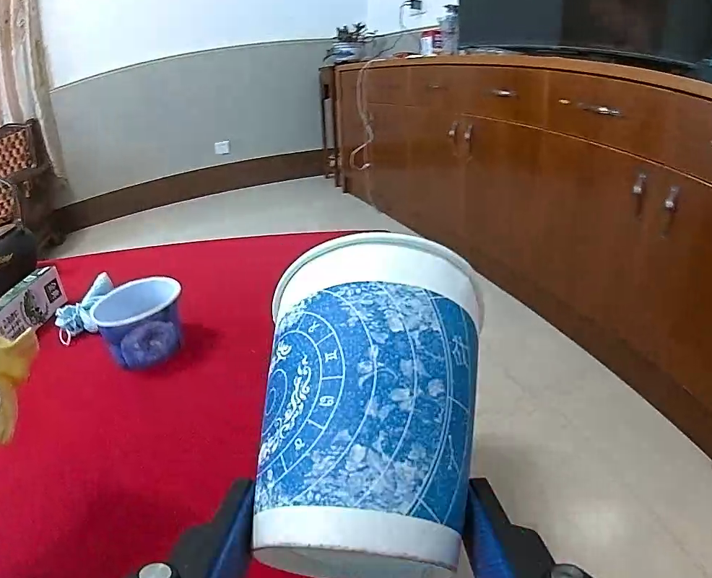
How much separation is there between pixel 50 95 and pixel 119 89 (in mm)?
464

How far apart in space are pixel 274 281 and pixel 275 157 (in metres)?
2.565

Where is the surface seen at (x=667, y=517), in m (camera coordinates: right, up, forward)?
(0.611, -0.405, 0.614)

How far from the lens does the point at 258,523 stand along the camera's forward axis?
8.9cm

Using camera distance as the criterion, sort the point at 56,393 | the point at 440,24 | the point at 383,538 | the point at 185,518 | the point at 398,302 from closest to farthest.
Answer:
the point at 383,538 < the point at 398,302 < the point at 185,518 < the point at 56,393 < the point at 440,24

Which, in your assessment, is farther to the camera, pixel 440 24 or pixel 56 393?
pixel 440 24

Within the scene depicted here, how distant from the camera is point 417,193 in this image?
179.9cm

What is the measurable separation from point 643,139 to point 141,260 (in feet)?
3.297

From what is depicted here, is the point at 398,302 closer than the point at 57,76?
Yes

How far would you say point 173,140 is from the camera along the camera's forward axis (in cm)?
254.9

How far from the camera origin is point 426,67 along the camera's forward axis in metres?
1.523

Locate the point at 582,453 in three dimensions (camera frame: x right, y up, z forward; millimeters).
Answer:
(473, -322, 785)

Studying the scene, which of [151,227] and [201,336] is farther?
[151,227]

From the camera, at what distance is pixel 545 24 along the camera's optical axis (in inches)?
49.13

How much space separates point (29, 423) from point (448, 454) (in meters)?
0.355

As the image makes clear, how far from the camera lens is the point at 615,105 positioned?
0.846m

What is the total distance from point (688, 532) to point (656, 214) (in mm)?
669

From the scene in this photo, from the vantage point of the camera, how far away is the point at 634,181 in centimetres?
85.2

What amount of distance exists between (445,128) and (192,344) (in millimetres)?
1382

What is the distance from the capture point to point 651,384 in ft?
2.914

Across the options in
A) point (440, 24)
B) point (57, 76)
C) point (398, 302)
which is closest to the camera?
point (398, 302)

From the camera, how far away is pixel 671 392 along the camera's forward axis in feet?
2.714

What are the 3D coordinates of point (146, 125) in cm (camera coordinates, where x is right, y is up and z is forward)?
(-128.1, 108.2, 243.6)
